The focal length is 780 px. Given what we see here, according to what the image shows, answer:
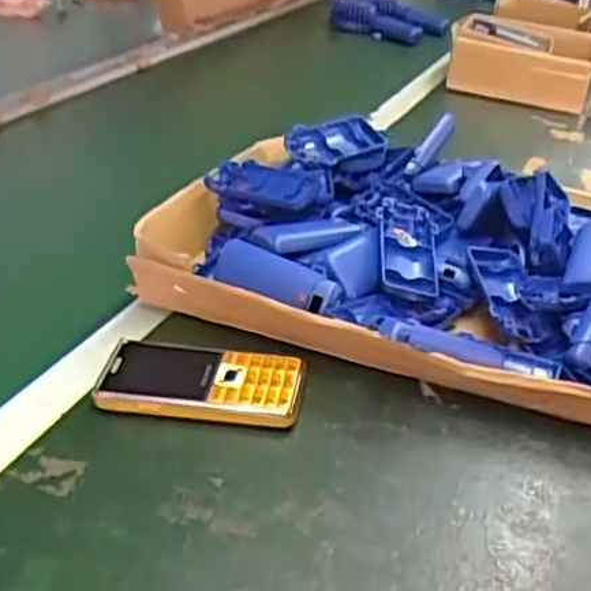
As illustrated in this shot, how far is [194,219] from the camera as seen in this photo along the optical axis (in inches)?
27.14

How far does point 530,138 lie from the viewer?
1.057 meters

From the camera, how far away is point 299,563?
1.302 feet

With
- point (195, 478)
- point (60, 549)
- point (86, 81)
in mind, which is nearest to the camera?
point (60, 549)

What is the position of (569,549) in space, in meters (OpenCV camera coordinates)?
(0.149, 0.138, 0.404)

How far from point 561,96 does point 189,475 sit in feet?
2.930

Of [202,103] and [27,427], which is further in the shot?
[202,103]

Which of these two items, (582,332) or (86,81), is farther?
(86,81)

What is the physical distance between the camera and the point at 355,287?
1.891ft

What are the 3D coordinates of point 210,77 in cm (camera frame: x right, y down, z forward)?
(-15.2, -40.1, 151.8)

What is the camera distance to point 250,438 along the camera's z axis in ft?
1.607

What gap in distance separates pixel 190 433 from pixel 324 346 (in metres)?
0.116

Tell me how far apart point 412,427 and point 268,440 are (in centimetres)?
9.2

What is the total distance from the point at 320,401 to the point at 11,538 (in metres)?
0.200

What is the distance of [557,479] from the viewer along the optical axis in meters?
0.450

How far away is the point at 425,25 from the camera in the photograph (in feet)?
4.911

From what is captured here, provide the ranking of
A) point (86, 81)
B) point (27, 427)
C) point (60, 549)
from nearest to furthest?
point (60, 549)
point (27, 427)
point (86, 81)

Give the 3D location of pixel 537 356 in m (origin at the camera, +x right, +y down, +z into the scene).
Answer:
(0.173, 0.044, 0.542)

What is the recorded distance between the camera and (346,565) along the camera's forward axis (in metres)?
0.397

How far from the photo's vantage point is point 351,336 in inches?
20.34

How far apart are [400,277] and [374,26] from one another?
1.038 m

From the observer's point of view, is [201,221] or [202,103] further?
[202,103]

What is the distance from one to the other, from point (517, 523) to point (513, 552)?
0.022 m
